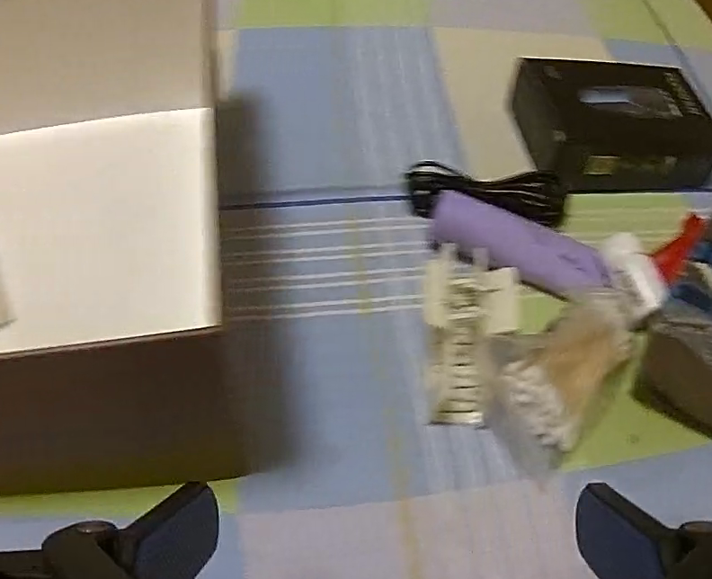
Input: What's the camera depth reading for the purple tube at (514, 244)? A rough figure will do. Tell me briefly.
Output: About 34 centimeters.
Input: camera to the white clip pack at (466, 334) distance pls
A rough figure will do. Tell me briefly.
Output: Around 28 centimeters.
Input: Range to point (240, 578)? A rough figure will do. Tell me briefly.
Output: 25 centimeters from the camera.
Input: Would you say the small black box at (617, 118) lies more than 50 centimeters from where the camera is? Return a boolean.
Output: False
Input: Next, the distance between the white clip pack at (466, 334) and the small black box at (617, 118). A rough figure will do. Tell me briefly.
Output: It's about 19 centimeters.
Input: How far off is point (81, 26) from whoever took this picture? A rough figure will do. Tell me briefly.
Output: Maybe 34 centimeters.
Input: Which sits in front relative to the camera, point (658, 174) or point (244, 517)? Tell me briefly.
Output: Point (244, 517) sits closer.
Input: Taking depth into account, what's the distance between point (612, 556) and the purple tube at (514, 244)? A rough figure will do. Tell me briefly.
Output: About 25 centimeters, straight-line.
